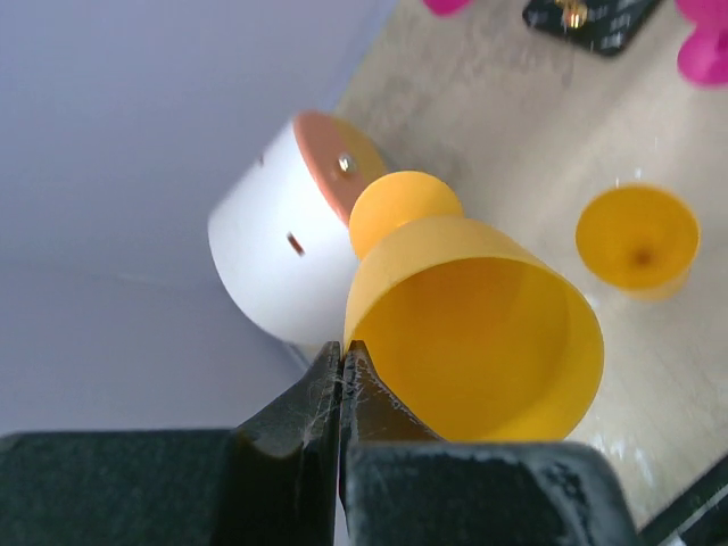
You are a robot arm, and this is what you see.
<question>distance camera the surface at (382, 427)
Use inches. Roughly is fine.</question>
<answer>About 3 inches</answer>
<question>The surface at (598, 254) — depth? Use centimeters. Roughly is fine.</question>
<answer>About 38 centimeters</answer>
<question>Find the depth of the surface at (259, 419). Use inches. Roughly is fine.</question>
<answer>About 3 inches</answer>
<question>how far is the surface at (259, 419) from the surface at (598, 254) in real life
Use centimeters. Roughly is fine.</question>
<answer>About 37 centimeters</answer>
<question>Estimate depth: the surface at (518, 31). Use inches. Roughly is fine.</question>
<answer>About 23 inches</answer>
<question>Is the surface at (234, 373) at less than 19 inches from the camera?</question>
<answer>No</answer>
